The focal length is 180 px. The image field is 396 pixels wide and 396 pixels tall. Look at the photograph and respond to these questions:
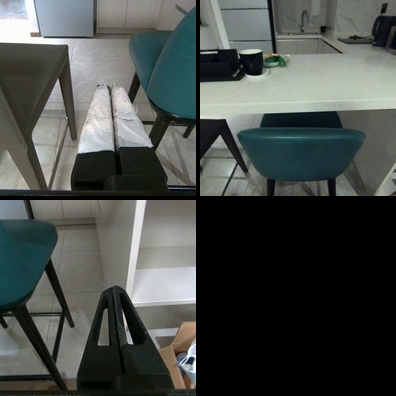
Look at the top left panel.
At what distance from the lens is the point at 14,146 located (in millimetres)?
339

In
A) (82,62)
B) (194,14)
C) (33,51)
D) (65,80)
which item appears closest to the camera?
(194,14)

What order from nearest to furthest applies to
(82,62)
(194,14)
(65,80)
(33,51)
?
(194,14) → (33,51) → (65,80) → (82,62)

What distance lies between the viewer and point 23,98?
410mm

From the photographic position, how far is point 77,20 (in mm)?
2009

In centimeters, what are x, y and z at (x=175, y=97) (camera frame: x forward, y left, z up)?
(37.9, -16.3, 0.0)

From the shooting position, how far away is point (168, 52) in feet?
1.106

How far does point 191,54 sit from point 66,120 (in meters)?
0.908

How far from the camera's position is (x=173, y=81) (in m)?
0.358

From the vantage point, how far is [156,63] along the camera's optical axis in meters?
0.386

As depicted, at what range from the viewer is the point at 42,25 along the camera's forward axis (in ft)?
6.594

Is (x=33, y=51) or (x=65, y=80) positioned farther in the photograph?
(x=65, y=80)

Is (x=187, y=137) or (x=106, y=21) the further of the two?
(x=106, y=21)

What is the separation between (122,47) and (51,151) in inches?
54.41

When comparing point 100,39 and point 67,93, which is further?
point 100,39

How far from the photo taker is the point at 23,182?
0.826 meters

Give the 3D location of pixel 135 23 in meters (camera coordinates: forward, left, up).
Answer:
(2.154, -0.452, 0.892)

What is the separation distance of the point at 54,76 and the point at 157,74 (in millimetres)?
286

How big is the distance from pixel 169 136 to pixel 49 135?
707 mm

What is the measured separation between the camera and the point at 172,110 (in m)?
0.407

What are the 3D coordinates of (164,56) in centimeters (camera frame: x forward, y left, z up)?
(34.9, -13.0, 8.0)

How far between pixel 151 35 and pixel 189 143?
72.6 centimetres

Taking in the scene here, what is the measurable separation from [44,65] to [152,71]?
1.001 ft
